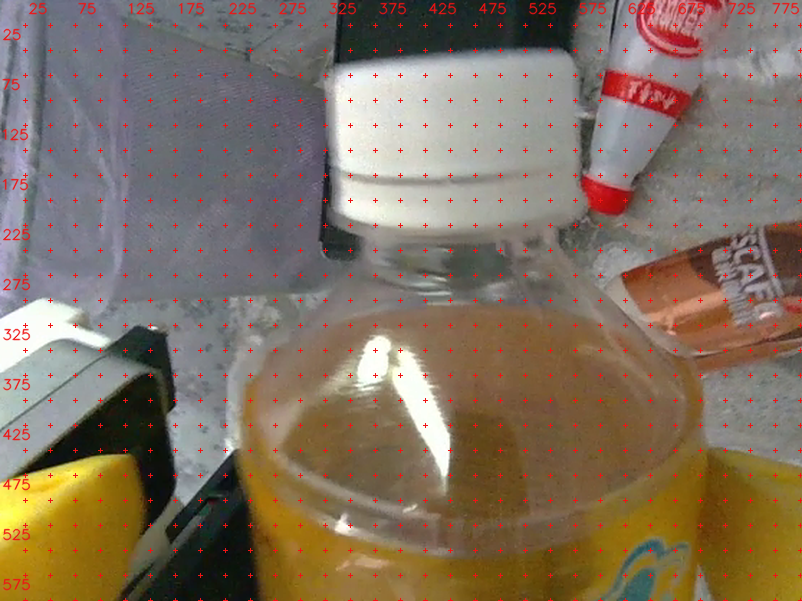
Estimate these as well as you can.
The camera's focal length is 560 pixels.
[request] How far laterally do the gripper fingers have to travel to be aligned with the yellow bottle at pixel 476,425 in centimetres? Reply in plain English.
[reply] Roughly 0.8 cm to the right.
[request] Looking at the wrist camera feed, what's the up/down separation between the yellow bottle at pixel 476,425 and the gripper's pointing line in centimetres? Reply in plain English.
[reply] Target offset 2.1 cm up.
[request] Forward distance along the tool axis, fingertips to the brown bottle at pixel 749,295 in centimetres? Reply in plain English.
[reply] Approximately 13.3 cm.
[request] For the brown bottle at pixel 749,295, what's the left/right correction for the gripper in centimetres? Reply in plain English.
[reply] Roughly 14.1 cm to the right for the brown bottle at pixel 749,295.
